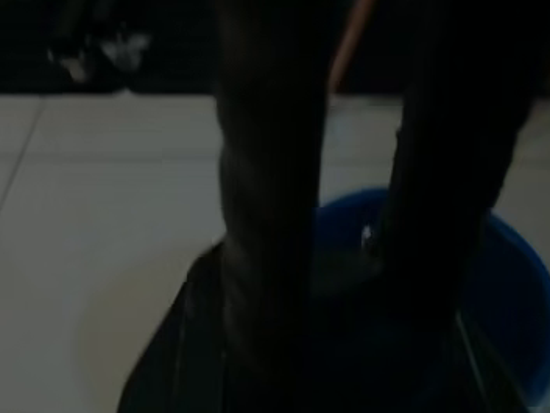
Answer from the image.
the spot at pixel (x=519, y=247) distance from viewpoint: 70.5 centimeters
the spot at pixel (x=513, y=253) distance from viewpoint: 71.2 centimeters
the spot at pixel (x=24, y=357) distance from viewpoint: 92.2 centimeters
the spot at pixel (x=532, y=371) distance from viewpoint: 60.6 centimeters
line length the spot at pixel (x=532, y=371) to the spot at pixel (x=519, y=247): 15.3 centimeters
